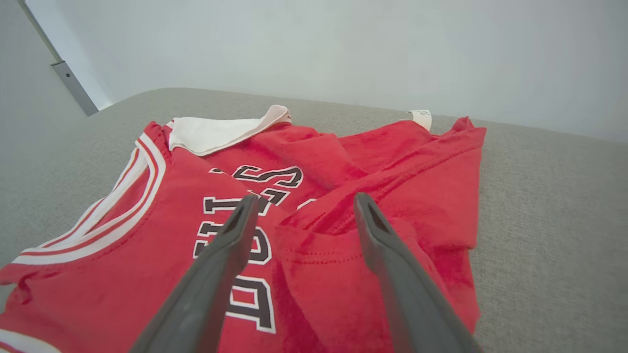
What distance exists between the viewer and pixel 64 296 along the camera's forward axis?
0.554 ft

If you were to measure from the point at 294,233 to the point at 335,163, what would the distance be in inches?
3.15

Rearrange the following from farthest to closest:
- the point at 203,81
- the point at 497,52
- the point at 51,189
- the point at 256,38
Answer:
the point at 203,81 > the point at 256,38 > the point at 497,52 > the point at 51,189

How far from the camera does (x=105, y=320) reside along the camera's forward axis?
155mm

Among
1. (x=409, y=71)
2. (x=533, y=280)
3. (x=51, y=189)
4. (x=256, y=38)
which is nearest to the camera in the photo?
(x=533, y=280)

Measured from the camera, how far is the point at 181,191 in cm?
22.0

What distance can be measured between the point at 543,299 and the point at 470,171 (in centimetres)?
10.1

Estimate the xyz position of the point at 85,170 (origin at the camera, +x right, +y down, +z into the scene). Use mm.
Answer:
(-289, -29, 290)

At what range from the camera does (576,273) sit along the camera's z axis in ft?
0.455

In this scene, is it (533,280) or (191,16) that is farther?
(191,16)

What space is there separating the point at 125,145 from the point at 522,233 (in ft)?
1.489

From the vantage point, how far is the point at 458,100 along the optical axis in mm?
423

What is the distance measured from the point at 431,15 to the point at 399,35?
53 mm

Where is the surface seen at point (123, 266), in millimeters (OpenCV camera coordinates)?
(-150, 58, 182)

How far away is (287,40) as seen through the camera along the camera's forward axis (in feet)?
1.570

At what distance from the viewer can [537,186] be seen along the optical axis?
0.638ft

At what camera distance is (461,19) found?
0.351 m

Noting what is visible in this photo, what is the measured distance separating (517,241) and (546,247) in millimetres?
18

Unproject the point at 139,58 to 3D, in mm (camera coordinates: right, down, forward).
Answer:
(-514, -400, 680)

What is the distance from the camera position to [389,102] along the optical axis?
1.561ft

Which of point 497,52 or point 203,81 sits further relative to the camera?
point 203,81

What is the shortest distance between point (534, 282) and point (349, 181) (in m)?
0.134

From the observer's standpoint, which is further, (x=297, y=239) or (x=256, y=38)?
(x=256, y=38)
